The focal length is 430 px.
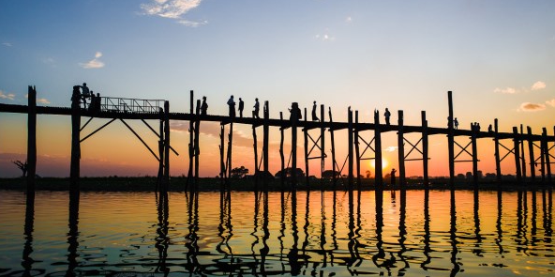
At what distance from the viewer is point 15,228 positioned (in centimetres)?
1186

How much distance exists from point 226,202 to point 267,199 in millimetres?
3580

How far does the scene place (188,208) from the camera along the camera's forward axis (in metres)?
18.9

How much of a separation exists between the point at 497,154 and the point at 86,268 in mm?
37962

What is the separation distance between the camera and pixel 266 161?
90.0 feet

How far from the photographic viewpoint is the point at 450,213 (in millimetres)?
17235

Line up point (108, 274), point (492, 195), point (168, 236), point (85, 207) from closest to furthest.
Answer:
point (108, 274), point (168, 236), point (85, 207), point (492, 195)

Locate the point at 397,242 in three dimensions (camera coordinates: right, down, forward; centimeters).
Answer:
(276, 240, 986)

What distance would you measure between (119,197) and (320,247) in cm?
2104

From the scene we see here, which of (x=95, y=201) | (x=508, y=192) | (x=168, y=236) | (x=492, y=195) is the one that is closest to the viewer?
(x=168, y=236)

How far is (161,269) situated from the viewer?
270 inches

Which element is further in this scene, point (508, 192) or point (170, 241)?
point (508, 192)

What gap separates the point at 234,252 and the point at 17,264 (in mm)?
3773

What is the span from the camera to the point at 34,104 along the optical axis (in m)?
21.4

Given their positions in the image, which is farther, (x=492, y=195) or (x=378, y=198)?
(x=492, y=195)

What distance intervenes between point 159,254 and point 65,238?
341cm

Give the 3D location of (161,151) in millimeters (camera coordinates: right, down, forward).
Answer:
(-7526, 860, 27769)

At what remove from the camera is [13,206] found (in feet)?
65.6

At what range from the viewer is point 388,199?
27.8 meters

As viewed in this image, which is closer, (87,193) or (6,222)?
(6,222)

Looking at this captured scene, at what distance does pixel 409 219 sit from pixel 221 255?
9153 millimetres

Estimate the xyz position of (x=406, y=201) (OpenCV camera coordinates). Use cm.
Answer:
(766, 374, 2545)

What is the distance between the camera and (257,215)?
1611cm
